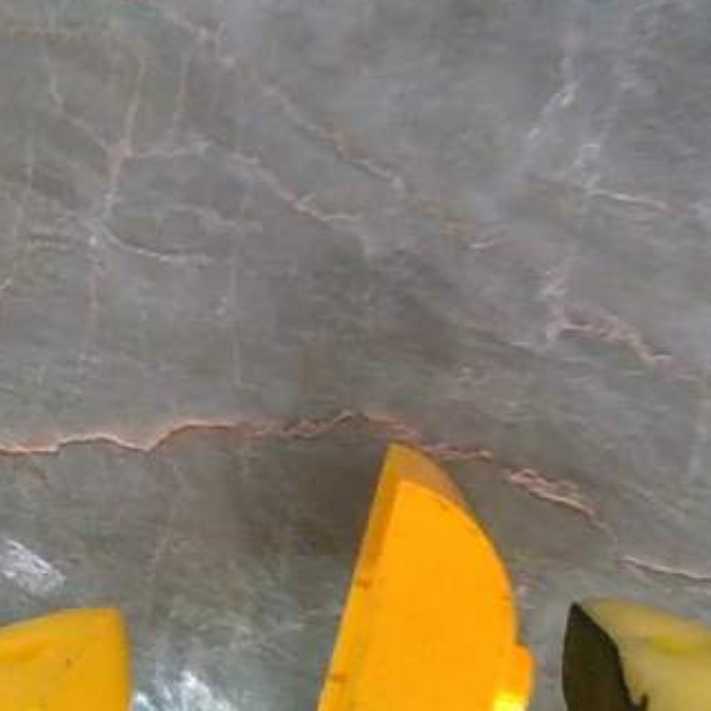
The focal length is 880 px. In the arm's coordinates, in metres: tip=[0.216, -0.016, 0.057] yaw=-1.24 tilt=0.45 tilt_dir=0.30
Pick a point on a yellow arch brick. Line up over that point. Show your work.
Yellow arch brick: pixel (421, 669)
Going straight down, the gripper lands at: (333, 540)
Gap right in the picture ≈ 0.011 m
Gap up in the picture ≈ -0.009 m
Picture right, in the arm's axes = (cos(yaw), sin(yaw)) = (cos(-1.24), sin(-1.24)) = (0.325, -0.946)
Picture up, in the arm's axes = (-sin(yaw), cos(yaw)) = (0.946, 0.325)
Move = gap right × picture right + gap up × picture up = 0.011 × (0.325, -0.946) + (-0.009) × (0.946, 0.325) = (-0.005, -0.013) m
Goal = tip + move = (0.216, -0.016) + (-0.005, -0.013) = (0.211, -0.029) m
Length of the move = √((-0.005)² + (-0.013)²) = 0.014 m
Lined up already (within 0.02 m)? 0.014 < 0.02, so yes
